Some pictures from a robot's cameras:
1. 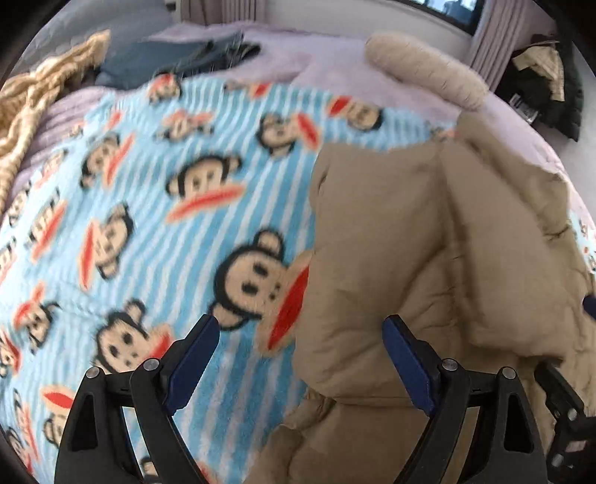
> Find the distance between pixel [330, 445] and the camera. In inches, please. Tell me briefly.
Its depth is about 3.6in.
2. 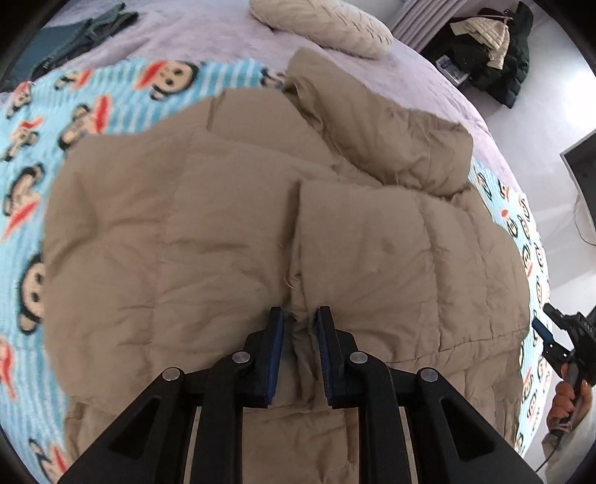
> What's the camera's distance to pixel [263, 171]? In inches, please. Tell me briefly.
Somewhere near 5.3in.
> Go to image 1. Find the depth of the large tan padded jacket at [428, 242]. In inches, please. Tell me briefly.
Approximately 4.8in.
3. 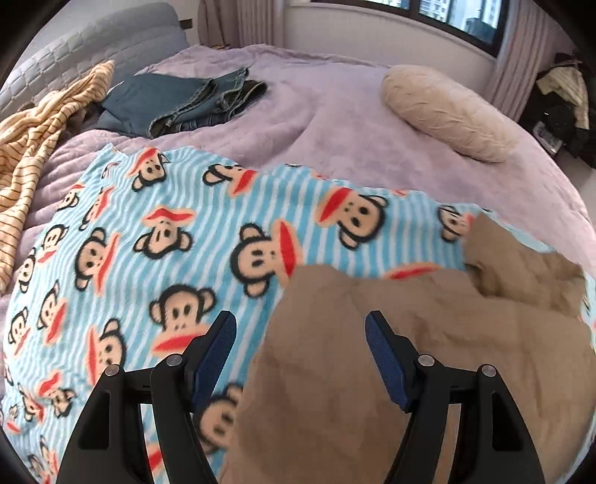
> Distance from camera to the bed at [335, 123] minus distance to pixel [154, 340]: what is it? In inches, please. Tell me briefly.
By about 7.5in.
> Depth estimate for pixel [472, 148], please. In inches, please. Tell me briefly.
It's about 12.6in away.
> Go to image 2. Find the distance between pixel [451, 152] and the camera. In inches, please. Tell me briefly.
Looks like 7.5in.
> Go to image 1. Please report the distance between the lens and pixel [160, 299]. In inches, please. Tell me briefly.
Roughly 5.3in from the viewpoint.
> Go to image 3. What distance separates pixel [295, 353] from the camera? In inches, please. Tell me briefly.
About 5.4in.
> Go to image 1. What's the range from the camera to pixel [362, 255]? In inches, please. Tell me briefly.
I'd estimate 4.7in.
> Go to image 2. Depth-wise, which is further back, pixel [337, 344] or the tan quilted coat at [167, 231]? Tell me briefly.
The tan quilted coat at [167, 231] lies farther out.
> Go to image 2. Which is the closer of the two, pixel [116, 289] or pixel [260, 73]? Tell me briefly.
I'd say pixel [116, 289].
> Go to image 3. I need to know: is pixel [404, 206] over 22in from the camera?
no
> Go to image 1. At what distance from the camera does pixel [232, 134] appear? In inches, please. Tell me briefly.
About 8.4in.
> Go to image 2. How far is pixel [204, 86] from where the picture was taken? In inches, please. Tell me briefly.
The camera is 7.1in from pixel [204, 86].
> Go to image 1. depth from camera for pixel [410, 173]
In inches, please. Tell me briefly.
About 5.6in.
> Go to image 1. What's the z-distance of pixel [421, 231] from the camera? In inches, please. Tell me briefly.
That's 4.9in.
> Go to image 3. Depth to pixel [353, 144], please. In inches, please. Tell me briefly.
13.2in.
